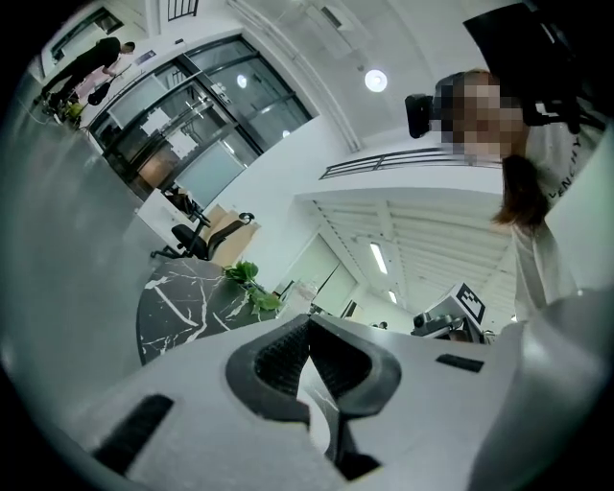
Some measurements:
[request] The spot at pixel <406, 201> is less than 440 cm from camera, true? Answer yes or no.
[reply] Yes.
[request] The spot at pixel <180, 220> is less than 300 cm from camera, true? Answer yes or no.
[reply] Yes.
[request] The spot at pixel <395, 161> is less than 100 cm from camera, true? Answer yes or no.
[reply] No.
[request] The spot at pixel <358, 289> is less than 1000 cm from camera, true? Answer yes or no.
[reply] Yes.
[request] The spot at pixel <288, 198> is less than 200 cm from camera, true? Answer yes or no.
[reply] No.
